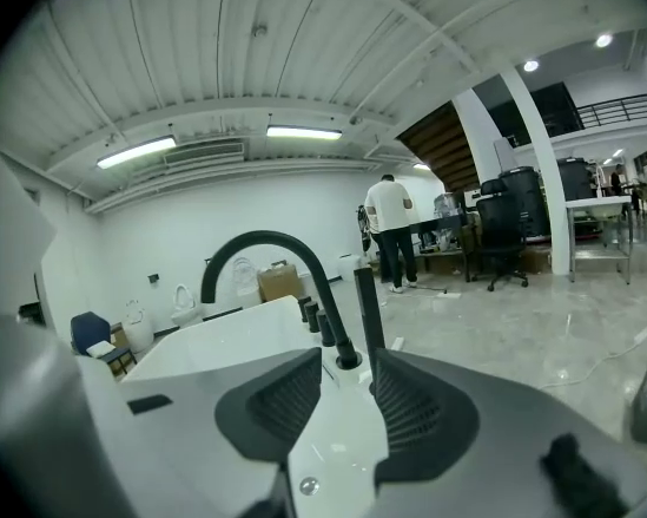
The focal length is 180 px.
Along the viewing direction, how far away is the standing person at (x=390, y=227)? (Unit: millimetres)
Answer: The estimated depth of the standing person at (x=390, y=227) from the camera is 2146 mm.
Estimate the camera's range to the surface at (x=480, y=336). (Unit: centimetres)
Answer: From where the picture was taken, the surface at (x=480, y=336) is about 90.0 cm away.
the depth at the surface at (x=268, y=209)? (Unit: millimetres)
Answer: The surface at (x=268, y=209) sits 3556 mm from the camera.
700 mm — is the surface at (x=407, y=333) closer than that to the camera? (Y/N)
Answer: N
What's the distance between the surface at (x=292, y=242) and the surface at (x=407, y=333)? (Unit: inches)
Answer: Going straight from the surface at (x=292, y=242) to the surface at (x=407, y=333) covers 54.5 in.
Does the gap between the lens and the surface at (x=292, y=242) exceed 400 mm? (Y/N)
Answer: N
